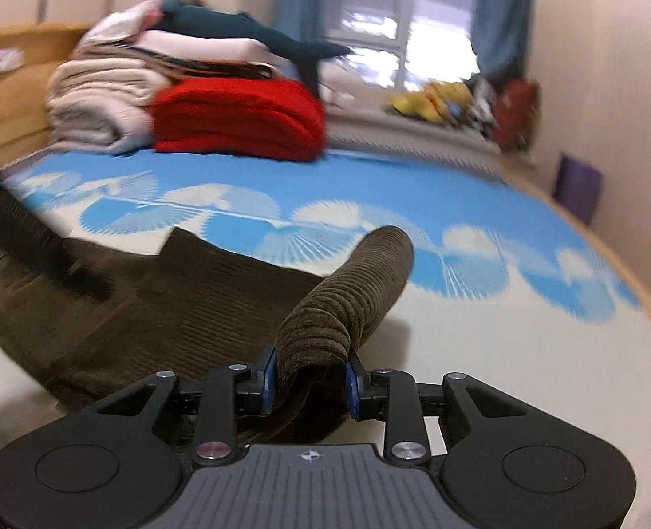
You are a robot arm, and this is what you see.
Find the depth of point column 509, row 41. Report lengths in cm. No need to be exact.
I'd estimate 144cm.

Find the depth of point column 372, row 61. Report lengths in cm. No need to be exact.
I'd estimate 204cm.

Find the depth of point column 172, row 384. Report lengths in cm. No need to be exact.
I'd estimate 8cm.

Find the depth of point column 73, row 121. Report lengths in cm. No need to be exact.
I'd estimate 95cm.

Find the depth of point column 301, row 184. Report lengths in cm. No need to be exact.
I'd estimate 83cm.

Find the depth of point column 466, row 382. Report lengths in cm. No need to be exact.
I'd estimate 9cm.

